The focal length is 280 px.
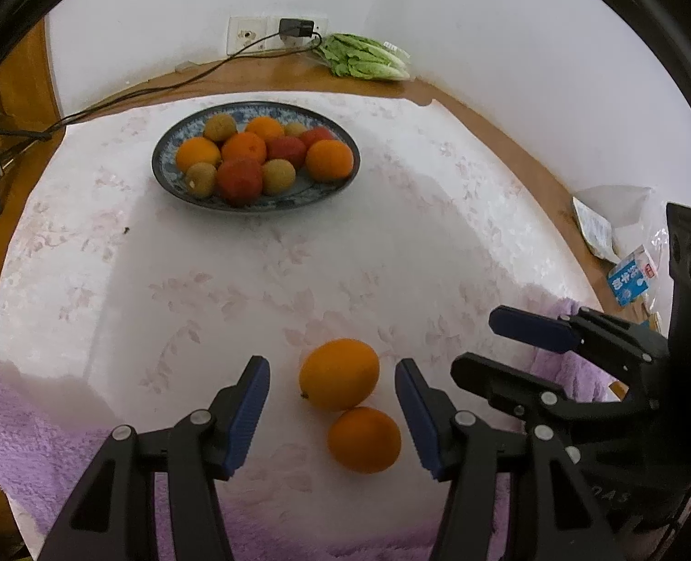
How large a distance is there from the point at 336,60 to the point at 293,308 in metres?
0.501

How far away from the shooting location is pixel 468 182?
0.293 m

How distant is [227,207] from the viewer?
167mm

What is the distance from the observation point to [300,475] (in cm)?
11.1

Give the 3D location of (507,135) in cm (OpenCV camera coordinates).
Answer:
(39.4, -35.1, 52.4)

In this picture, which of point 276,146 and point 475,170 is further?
point 475,170

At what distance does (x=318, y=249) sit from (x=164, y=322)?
0.107 meters

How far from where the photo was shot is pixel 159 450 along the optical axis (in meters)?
0.057

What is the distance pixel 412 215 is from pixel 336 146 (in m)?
0.087

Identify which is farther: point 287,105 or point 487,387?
point 287,105

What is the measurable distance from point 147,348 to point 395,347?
5.63 inches

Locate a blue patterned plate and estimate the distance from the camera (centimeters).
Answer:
(168, 171), 17.4 centimeters

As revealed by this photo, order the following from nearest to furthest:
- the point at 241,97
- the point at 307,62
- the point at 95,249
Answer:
the point at 95,249, the point at 241,97, the point at 307,62

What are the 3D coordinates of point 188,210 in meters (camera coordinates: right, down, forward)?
(-0.111, -0.052, 0.173)

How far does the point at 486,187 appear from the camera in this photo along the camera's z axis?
30.1 centimetres

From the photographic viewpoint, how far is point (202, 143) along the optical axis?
166 millimetres

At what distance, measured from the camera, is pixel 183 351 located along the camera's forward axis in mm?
127

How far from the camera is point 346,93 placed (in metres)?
0.369

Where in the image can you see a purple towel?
(31, 436)
